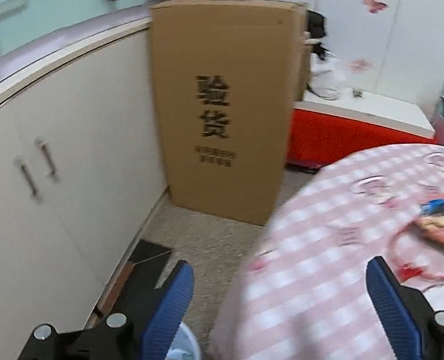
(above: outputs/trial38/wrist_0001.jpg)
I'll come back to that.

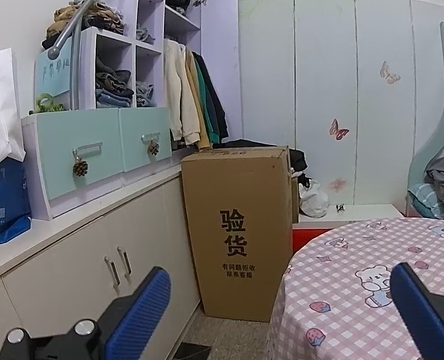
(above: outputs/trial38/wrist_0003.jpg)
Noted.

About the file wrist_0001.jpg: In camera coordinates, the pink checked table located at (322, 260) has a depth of 20 cm.
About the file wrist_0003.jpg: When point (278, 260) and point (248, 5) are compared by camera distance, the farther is point (248, 5).
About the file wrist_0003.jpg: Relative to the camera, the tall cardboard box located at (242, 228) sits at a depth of 119 cm.
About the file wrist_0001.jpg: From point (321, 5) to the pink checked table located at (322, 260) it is 135 cm.
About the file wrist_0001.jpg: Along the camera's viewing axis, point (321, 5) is 111 cm out.
